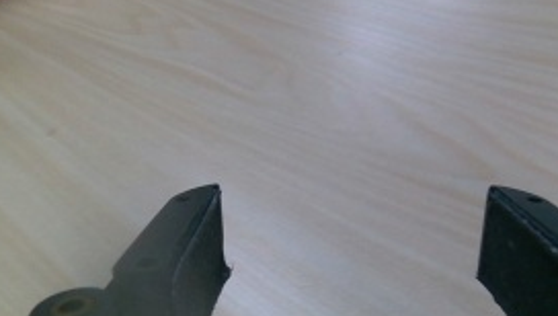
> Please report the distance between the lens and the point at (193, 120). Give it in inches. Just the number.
9
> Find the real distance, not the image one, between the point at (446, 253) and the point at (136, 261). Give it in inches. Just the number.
5
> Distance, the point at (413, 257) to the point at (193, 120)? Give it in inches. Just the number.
5
